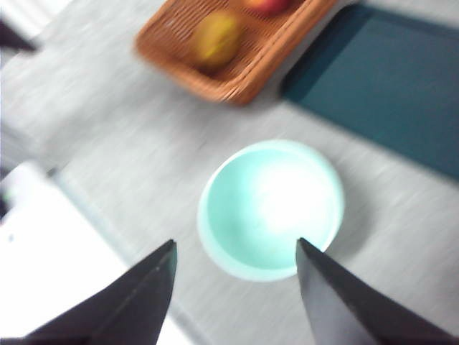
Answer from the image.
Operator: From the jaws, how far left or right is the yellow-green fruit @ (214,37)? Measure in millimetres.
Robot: 25 mm left.
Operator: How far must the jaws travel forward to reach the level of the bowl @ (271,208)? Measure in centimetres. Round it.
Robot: 19 cm.
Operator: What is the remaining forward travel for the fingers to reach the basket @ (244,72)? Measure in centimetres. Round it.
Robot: 24 cm.
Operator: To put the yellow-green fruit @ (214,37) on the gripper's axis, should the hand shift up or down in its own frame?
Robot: Up.
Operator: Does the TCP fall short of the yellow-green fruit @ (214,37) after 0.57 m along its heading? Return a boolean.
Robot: False
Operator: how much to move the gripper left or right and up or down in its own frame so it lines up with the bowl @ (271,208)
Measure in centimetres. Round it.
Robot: 4 cm right; 8 cm down.
